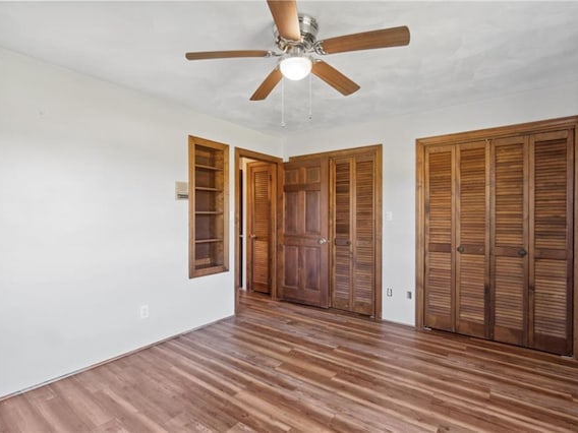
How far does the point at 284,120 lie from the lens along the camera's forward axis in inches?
153

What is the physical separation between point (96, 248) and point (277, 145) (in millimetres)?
2872

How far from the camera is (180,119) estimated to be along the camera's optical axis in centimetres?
339

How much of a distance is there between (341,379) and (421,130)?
109 inches

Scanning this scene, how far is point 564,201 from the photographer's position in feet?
9.33

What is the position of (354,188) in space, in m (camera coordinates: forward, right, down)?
(4.08, 0.86, -0.37)

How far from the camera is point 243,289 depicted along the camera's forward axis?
5408 mm

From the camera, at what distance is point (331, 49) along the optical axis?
1800 mm

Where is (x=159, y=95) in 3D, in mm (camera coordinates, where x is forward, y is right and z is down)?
(3080, -1289, -1208)

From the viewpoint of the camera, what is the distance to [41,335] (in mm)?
2371

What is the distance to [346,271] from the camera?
4.16 meters

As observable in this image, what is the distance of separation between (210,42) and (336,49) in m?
0.92

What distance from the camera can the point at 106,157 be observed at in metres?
2.76

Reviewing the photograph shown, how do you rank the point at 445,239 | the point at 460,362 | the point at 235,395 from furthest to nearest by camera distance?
the point at 445,239 > the point at 460,362 > the point at 235,395

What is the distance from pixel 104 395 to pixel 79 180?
1.69 metres

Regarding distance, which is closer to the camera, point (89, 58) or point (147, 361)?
point (89, 58)

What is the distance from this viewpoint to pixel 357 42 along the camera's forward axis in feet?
5.61

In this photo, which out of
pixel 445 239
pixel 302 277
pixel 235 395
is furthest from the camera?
pixel 302 277

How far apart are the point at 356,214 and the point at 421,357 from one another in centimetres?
182

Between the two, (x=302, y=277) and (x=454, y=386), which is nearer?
(x=454, y=386)

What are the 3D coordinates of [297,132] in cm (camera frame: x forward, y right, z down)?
(451, 13, -122)

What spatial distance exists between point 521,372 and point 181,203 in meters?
3.52
